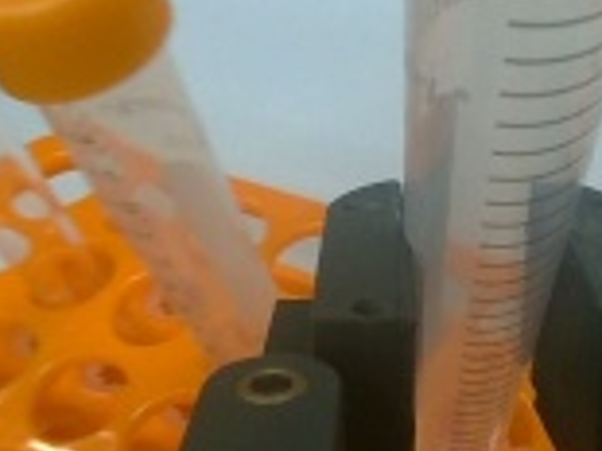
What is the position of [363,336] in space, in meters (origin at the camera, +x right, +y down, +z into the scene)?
(0.005, 0.009, 0.067)

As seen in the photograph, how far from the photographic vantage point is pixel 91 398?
156 millimetres

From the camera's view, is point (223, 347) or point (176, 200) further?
point (223, 347)

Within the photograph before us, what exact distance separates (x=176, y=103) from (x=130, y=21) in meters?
0.016

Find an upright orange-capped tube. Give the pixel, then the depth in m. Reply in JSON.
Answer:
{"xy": [514, 169], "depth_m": 0.061}

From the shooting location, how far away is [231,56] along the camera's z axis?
319 millimetres

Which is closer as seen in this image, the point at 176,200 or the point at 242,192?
the point at 176,200

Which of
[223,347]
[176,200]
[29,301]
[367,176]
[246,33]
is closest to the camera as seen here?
[176,200]

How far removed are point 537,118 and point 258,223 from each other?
0.130 metres

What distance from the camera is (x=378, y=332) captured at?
0.220 ft

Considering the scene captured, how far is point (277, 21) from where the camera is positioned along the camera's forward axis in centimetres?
33.2

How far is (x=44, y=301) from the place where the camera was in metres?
0.171

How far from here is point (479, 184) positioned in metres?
0.063

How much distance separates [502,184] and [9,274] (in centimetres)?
14.0

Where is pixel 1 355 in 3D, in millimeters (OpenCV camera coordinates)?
(-56, 25, 169)

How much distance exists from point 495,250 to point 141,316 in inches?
4.40

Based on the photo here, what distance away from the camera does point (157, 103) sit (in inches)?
3.98

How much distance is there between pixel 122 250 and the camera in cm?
18.1
